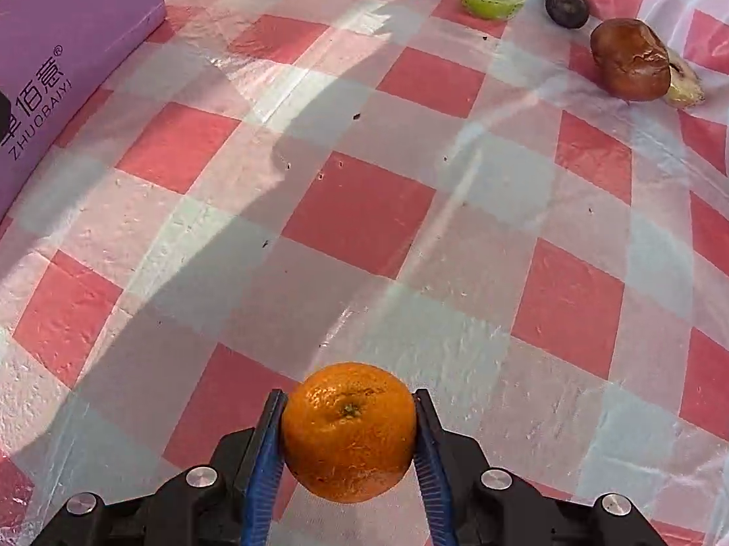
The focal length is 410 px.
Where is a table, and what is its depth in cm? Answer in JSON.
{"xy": [412, 195], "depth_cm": 19.1}
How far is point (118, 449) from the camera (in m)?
0.149
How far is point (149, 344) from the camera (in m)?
0.164
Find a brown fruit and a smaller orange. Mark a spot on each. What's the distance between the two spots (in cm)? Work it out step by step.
Brown fruit: pixel (627, 60), depth ≈ 18.8 cm
Smaller orange: pixel (350, 432), depth ≈ 9.2 cm
Offset in the image plane ≈ 27.0 cm
Depth offset = 18.8 - 9.2 = 9.6 cm
Straight-line distance = √(offset in the image plane² + depth offset²) = √(27.0² + 9.6²) = 28.7 cm
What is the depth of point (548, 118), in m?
0.215
